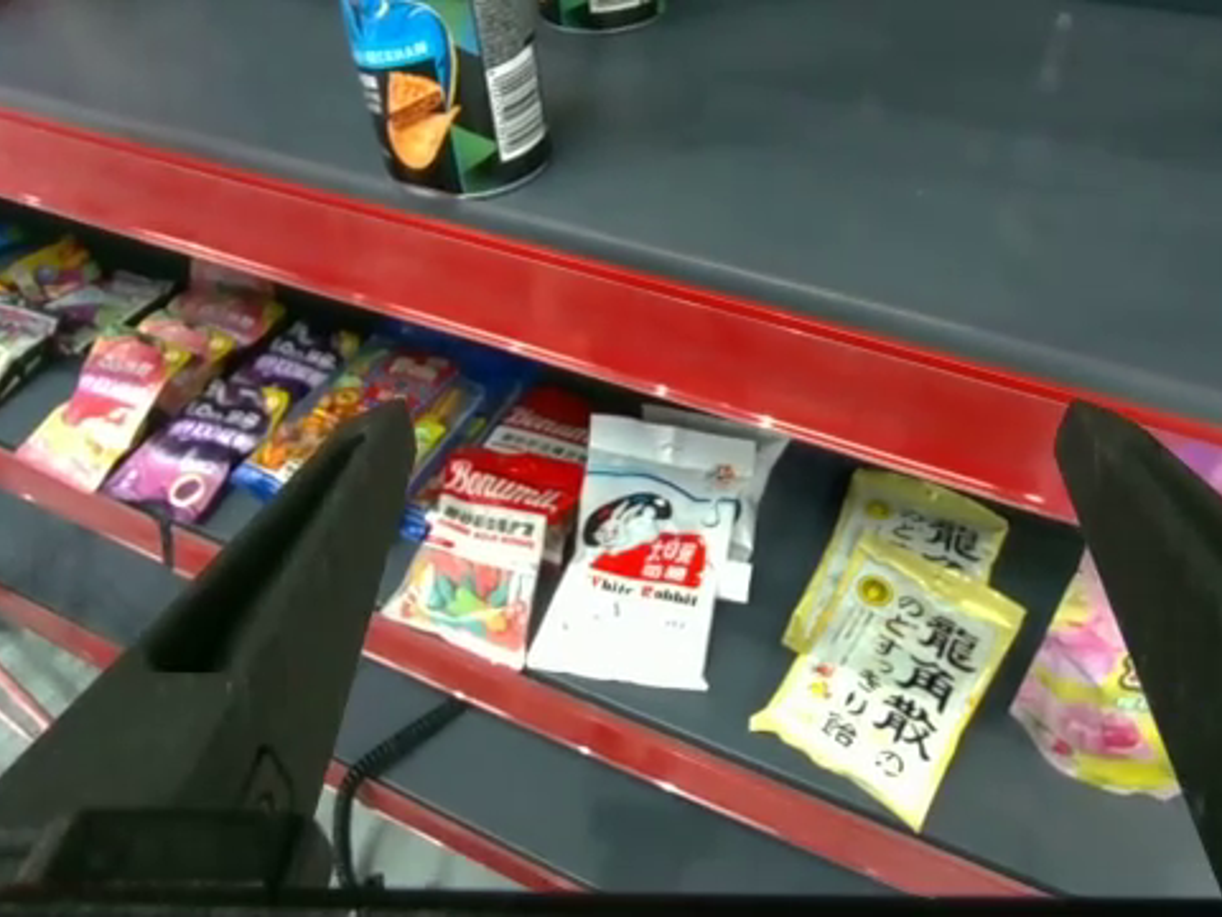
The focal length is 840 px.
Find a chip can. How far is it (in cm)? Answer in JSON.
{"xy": [446, 64], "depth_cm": 26.9}
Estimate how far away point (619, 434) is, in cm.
70.8
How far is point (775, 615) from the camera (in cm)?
67.2
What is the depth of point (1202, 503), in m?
0.099
